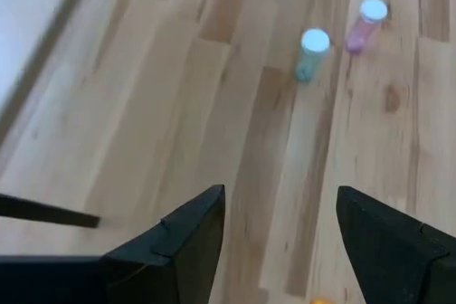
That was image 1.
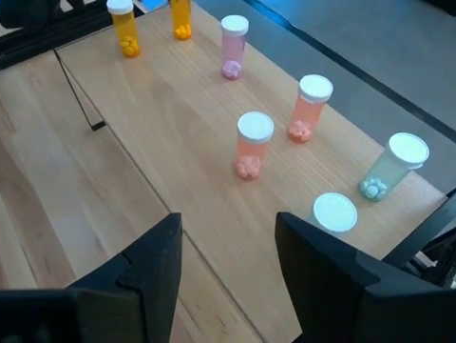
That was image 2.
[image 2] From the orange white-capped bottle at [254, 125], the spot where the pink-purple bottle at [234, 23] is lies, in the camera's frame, 1 cm left, 11 cm up and 7 cm forward.
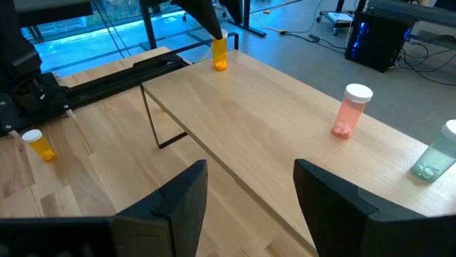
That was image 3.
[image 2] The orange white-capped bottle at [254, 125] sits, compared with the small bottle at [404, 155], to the left in the photo.
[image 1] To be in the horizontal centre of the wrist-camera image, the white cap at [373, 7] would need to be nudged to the left.
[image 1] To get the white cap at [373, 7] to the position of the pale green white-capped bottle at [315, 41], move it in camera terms 6 cm left, 4 cm down and 2 cm back.
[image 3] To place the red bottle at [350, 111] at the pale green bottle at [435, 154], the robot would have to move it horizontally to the right in the image.
